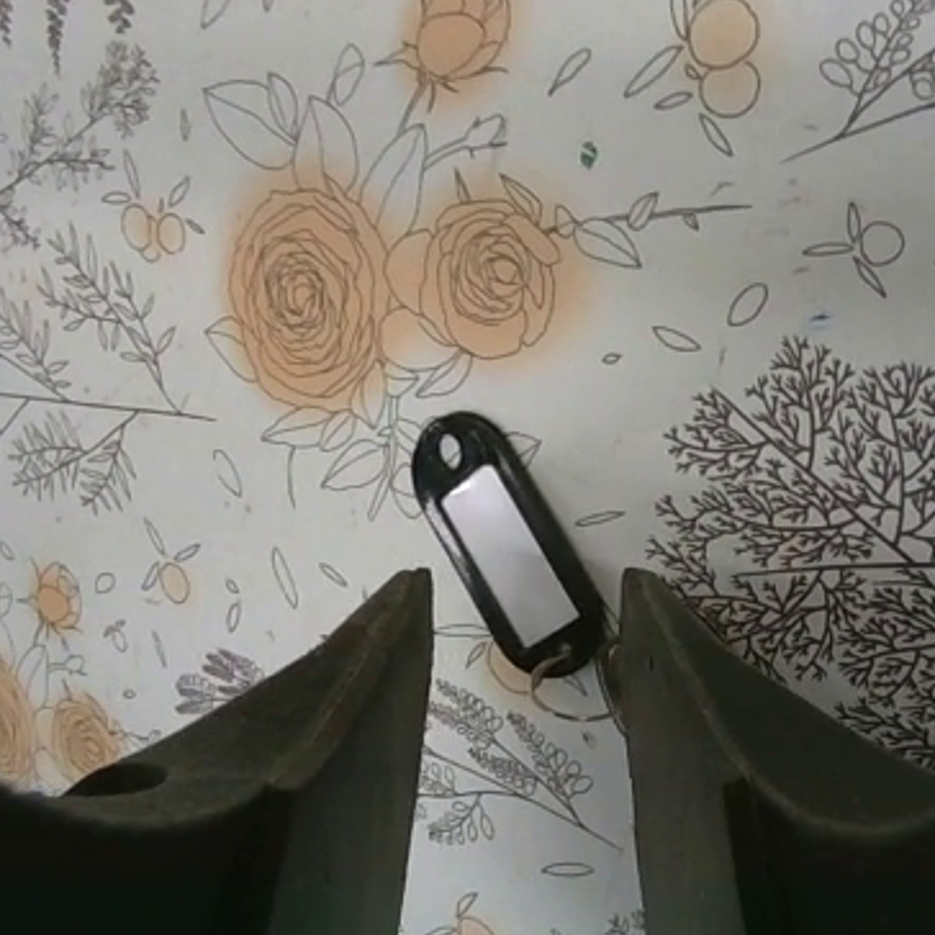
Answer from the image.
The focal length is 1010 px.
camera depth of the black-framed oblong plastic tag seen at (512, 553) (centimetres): 17.2
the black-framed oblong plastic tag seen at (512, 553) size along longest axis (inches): 1.9
